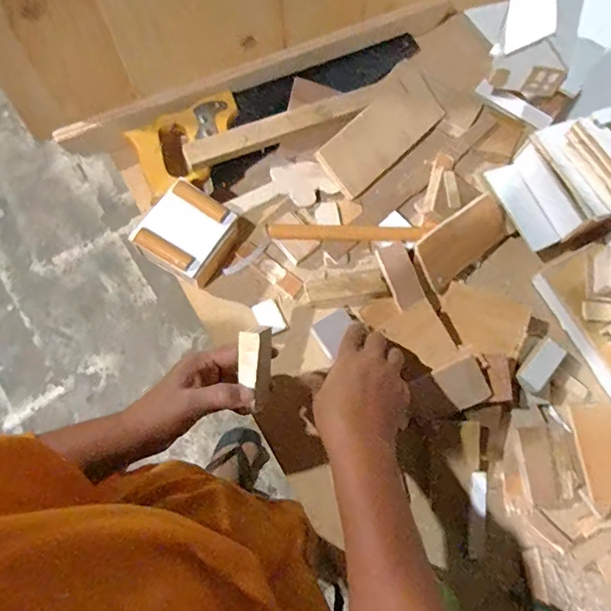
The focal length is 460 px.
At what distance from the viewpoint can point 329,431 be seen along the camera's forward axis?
0.403 metres

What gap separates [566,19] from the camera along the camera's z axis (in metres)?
0.505

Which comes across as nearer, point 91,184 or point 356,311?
point 356,311

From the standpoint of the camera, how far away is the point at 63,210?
1.474m

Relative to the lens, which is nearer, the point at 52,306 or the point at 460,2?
the point at 460,2

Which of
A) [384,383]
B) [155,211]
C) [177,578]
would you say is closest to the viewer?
[177,578]

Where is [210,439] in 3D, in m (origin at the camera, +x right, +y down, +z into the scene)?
(-0.266, 0.374, 1.278)

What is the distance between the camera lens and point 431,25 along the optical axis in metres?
0.663

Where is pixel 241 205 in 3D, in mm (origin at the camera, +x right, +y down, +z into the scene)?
(-75, -117, 537)

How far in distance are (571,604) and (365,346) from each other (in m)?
0.331

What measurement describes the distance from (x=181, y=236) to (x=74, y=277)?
1.118 metres

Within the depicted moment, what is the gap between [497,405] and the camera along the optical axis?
492mm

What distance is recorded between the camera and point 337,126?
0.579 m

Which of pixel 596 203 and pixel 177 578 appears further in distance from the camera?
pixel 596 203

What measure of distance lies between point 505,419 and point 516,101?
1.383 ft

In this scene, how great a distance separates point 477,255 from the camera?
0.557 meters

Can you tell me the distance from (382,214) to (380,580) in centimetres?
39.3

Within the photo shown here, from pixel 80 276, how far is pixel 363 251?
1.177m

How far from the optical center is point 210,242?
1.626ft

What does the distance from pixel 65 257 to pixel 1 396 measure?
45.4cm

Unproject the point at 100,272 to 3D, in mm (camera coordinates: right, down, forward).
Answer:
(-641, -104, 1434)

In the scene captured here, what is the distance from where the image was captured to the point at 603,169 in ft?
1.679

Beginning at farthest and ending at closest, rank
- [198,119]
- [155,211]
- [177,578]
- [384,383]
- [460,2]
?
[460,2] > [198,119] > [155,211] > [384,383] > [177,578]
